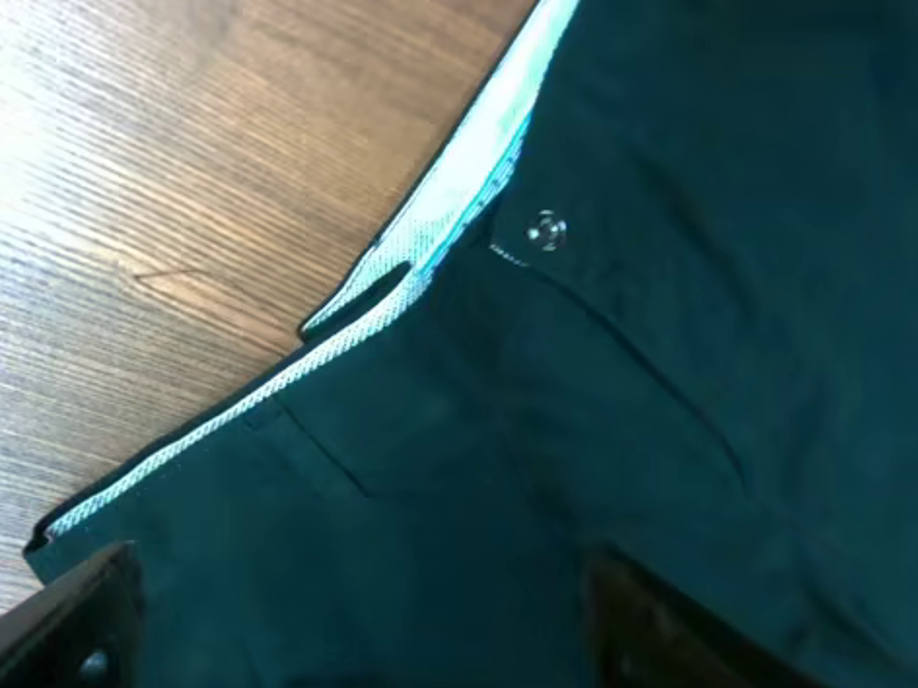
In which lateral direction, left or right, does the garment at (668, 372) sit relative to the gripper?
right

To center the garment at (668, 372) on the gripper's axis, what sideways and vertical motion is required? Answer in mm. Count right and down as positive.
(127, 52)

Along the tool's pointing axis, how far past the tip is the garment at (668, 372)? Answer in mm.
164

